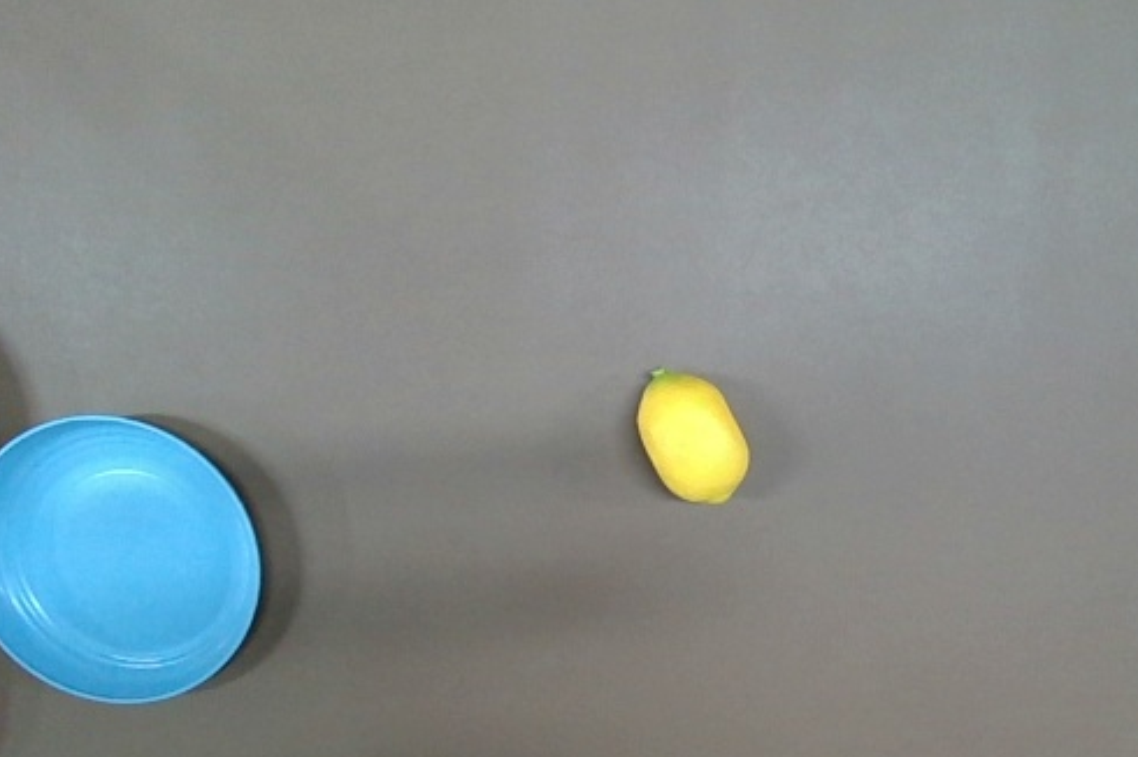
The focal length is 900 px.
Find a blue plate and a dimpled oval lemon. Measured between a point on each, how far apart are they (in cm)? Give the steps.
Blue plate: at (110, 544), depth ≈ 60.4 cm
Dimpled oval lemon: at (697, 451), depth ≈ 54.1 cm
Difference across the image ≈ 40.3 cm
Depth difference = 60.4 − 54.1 = 6.3 cm
Distance = √(difference across the image² + depth difference²) = √(40.3² + 6.3²) = 40.8 cm
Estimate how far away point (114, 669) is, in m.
0.613
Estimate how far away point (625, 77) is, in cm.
56.2
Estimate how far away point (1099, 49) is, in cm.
55.7
